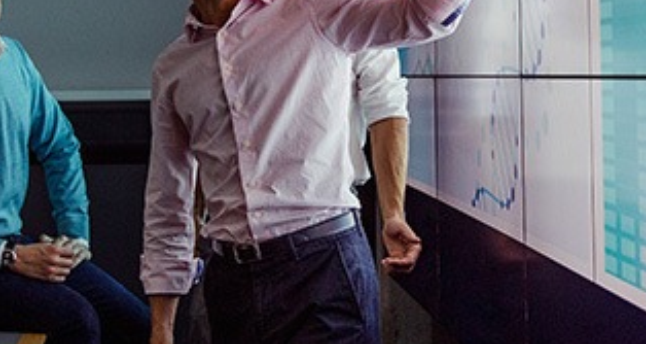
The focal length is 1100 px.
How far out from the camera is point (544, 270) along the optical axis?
88.7 inches

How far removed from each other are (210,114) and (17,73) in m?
1.29

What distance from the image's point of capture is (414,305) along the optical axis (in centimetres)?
399

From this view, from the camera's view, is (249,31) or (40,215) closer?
(249,31)

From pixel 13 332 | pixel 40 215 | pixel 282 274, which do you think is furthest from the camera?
pixel 40 215

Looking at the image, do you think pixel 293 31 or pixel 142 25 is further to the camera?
pixel 142 25

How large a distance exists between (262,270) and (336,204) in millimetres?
177

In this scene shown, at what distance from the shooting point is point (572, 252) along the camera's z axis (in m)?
2.08

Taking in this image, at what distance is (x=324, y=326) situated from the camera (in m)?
1.95

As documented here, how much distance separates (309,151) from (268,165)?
8 cm

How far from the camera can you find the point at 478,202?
2734 millimetres

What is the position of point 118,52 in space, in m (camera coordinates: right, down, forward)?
(-0.81, -0.47, 4.30)

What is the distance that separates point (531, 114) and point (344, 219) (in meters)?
0.52

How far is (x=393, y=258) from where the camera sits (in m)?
2.26

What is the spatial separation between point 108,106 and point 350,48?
2.43m

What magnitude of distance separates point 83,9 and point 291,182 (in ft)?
8.34

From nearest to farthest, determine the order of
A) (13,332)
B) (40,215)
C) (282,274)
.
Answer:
(282,274)
(13,332)
(40,215)

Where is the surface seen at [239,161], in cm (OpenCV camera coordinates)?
(-15, -2, 201)

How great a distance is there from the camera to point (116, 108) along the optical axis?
14.0ft

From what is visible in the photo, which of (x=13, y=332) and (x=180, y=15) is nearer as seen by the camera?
(x=13, y=332)

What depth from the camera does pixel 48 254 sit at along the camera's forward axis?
2.92m

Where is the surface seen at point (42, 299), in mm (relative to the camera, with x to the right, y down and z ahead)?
(-731, 331, 2861)

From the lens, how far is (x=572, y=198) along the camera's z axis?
6.79 feet
